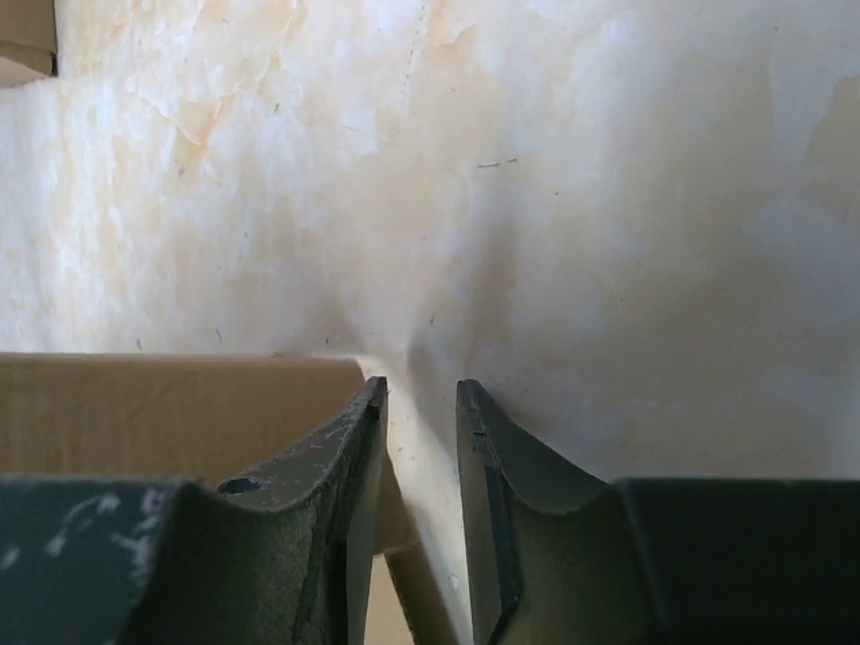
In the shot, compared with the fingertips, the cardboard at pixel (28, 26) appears higher.
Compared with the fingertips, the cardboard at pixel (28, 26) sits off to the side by 26 cm to the left.
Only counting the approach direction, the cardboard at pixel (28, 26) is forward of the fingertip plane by 29 cm.
